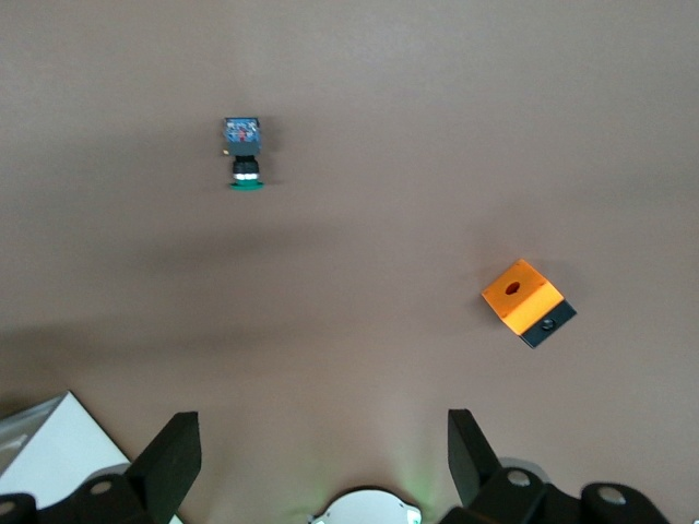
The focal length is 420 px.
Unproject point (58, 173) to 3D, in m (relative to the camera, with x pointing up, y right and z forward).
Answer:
(0.105, -0.339, 0.483)

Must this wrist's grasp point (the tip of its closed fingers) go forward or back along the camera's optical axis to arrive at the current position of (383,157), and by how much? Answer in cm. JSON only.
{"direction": "forward", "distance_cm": 34.0}

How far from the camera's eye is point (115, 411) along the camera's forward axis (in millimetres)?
616

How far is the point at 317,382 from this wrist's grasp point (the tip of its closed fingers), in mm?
474

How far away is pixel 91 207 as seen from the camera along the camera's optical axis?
0.50 m

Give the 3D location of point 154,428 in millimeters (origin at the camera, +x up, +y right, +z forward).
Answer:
(-249, -298, 632)

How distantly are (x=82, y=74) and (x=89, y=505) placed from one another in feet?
1.61

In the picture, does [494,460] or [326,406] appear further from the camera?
[326,406]

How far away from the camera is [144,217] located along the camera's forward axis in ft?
1.68

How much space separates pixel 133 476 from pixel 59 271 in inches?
20.50

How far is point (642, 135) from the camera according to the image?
51.4cm

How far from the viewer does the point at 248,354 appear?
1.952 ft

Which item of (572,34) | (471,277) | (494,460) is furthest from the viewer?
(471,277)

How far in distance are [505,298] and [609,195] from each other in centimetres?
19.1

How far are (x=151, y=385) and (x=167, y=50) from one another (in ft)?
1.45

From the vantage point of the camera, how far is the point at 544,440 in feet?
2.30

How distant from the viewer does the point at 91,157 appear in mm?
480

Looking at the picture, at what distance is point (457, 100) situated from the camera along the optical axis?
0.48m

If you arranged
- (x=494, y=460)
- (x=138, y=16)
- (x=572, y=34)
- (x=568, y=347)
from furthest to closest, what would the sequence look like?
(x=568, y=347) → (x=572, y=34) → (x=138, y=16) → (x=494, y=460)

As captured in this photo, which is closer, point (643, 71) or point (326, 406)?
point (643, 71)

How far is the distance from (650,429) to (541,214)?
462 millimetres

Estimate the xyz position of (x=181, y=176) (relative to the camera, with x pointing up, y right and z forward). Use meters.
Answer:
(0.103, -0.200, 0.495)

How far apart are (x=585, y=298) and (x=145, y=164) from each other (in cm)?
60.6

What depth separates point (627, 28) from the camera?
1.531ft

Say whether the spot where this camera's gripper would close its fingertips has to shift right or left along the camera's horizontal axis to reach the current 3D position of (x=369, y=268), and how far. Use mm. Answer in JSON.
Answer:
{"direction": "right", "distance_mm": 34}

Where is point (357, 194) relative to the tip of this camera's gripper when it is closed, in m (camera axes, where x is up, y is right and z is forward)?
(0.144, 0.018, 0.355)
